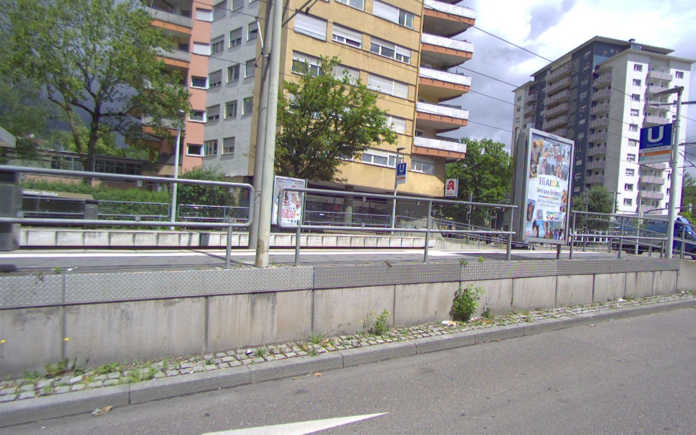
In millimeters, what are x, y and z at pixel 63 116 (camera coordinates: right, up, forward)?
(-21400, 7330, 30678)

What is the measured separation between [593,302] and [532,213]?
221cm

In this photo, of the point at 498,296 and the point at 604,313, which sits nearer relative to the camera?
the point at 498,296

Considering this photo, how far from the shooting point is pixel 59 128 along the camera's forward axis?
3460 centimetres

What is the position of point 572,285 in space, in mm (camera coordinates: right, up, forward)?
(4246, -1242, 7373)

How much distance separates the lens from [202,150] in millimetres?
34027

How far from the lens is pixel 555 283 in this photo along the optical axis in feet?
23.2

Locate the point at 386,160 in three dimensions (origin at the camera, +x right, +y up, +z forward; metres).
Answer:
(3.14, 4.43, 32.06)

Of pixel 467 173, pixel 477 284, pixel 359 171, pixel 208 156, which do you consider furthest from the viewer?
pixel 467 173

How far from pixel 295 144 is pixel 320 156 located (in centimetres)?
179

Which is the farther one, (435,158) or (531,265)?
(435,158)

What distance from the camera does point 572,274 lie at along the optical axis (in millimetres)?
7338

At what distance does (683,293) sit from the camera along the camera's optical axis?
8815 millimetres

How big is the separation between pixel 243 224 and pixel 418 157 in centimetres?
3042

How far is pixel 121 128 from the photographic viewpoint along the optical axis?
91.4 ft

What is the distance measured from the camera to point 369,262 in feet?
16.8

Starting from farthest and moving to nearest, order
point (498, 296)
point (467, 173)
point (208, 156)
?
point (467, 173) > point (208, 156) > point (498, 296)

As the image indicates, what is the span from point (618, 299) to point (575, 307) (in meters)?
1.60

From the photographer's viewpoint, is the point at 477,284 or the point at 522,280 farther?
the point at 522,280

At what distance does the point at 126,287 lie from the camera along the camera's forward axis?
147 inches

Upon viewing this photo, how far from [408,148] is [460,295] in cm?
2806

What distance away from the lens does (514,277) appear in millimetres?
6553

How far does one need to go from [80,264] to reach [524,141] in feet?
21.4
